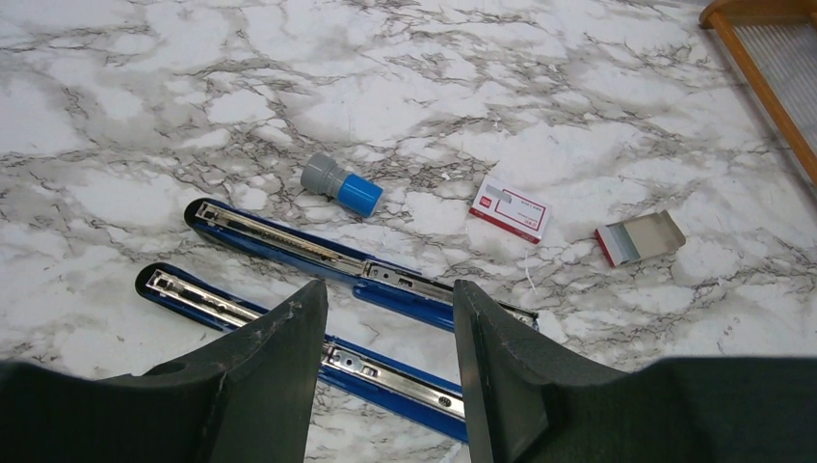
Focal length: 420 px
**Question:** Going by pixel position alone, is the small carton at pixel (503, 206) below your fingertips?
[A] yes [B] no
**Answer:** [B]

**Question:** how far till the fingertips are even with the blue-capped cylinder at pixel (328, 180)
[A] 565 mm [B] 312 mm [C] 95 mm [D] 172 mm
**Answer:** [D]

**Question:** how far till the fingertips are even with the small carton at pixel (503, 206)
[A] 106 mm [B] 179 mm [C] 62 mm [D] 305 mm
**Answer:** [B]

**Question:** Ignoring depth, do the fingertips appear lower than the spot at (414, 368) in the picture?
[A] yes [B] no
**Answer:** [B]

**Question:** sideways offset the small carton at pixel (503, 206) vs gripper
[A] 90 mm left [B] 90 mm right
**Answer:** [B]

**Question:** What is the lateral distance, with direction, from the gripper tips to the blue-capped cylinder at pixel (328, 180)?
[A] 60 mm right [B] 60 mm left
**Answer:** [B]

